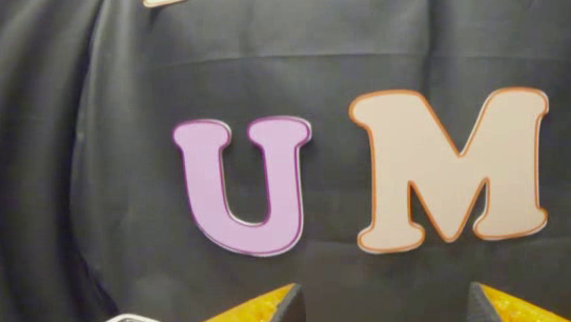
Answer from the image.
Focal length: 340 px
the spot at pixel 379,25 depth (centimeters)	56.5
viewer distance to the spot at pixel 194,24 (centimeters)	70.1
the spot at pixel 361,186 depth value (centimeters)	58.3
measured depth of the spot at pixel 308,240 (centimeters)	62.0
